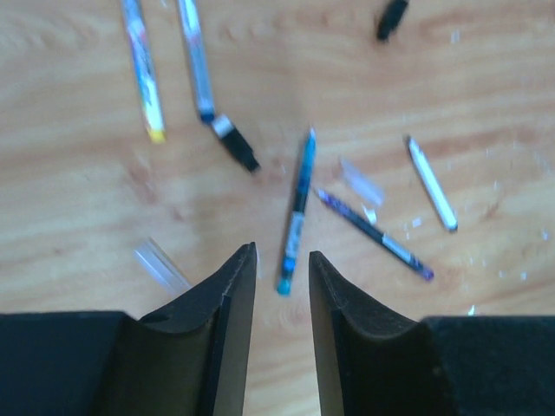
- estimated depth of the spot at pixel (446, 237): 282 millimetres
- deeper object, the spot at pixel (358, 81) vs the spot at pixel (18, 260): the spot at pixel (358, 81)
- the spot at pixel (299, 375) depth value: 260 millimetres
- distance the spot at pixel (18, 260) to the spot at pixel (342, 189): 220 millimetres
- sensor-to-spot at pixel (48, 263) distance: 213 millimetres
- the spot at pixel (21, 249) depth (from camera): 208 millimetres
